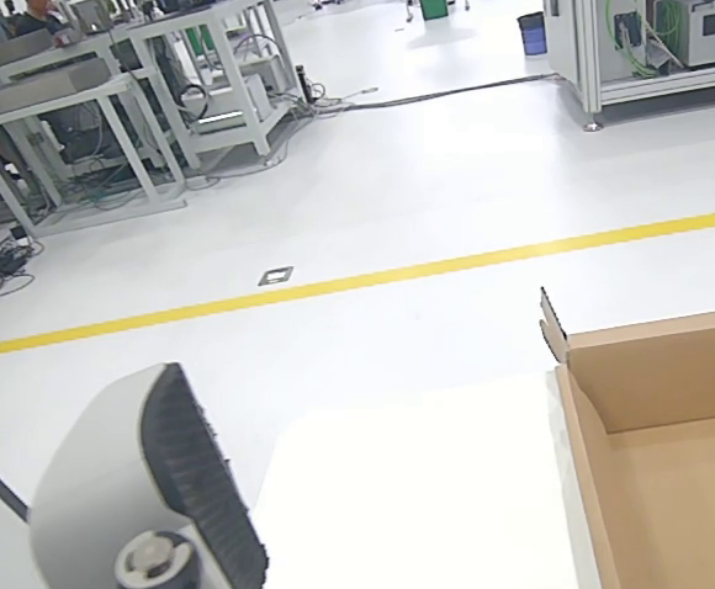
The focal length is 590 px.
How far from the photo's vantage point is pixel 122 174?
4155 mm

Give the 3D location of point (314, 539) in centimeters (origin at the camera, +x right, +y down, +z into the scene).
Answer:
(-3.1, 16.4, 39.0)

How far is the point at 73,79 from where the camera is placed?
3.472 metres

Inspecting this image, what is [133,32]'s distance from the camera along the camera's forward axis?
3574 mm

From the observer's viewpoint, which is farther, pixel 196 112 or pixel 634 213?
pixel 196 112

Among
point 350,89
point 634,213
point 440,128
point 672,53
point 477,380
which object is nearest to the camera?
point 477,380

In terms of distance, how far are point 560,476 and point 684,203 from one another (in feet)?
6.647

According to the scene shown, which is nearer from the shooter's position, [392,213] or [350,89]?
[392,213]

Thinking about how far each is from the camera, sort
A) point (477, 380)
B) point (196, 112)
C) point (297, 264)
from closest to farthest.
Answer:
point (477, 380) < point (297, 264) < point (196, 112)

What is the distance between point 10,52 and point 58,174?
0.716 m

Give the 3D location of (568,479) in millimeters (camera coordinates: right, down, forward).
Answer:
(138, 122, 364)

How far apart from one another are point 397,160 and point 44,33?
2.370 meters

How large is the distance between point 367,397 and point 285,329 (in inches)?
21.02

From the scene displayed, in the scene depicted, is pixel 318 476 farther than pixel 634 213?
No

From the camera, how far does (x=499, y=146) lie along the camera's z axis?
9.847 ft

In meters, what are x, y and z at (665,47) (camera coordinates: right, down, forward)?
(1.449, -1.196, 2.767)

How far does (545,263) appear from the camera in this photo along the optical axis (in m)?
1.966

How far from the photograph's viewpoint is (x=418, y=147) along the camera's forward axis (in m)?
3.302

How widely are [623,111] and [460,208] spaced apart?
1.181 metres

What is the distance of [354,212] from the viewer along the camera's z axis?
9.118 feet

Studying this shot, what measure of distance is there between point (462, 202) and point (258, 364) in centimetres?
113.8

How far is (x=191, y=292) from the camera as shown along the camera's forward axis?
2.524 m

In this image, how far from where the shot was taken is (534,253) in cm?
203.8
